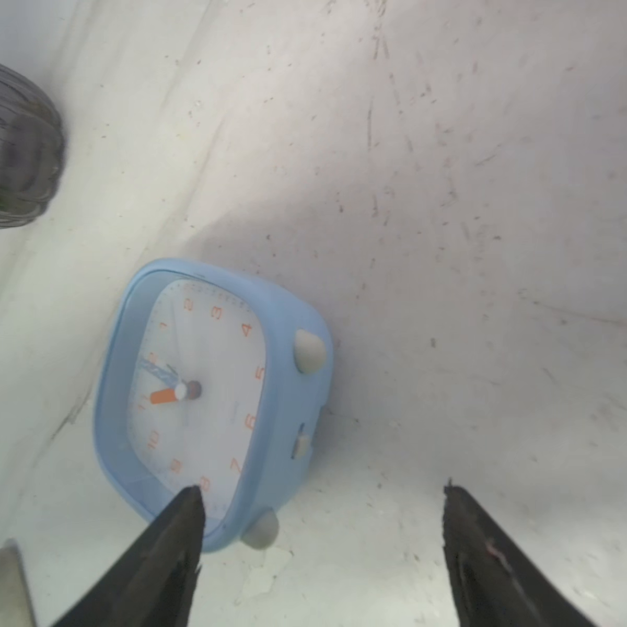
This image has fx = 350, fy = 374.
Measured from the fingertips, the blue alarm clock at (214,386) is 2.4 in away.
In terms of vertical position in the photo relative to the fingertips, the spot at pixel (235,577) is further down.
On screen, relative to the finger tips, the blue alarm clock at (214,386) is higher.
